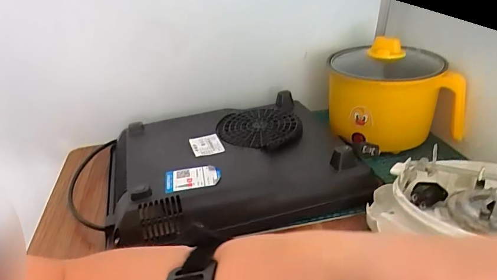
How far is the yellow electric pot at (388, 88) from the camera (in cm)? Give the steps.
Endpoints: (328, 97), (466, 96)
Physical size: about 21.7 cm
Size in pixels = sqrt((466 - 328)^2 + (97 - 96)^2) = 138 px
Focal length: about 390 px
Depth = focal length * physical size / size in pixels = 390 * 21.7 / 138 = 61.3 cm
